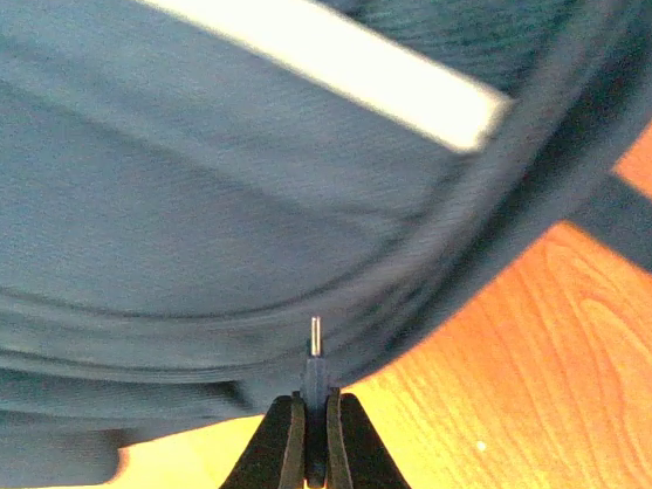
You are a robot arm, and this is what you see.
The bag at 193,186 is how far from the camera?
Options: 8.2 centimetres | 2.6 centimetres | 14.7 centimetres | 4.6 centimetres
14.7 centimetres
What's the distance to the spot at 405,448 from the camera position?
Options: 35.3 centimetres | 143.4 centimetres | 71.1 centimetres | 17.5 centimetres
17.5 centimetres
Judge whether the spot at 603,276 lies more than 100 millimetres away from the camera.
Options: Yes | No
Yes
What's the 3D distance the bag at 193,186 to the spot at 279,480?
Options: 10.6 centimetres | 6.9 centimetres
10.6 centimetres
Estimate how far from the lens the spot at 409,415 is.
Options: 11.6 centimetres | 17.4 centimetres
17.4 centimetres
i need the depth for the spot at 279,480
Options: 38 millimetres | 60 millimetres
60 millimetres
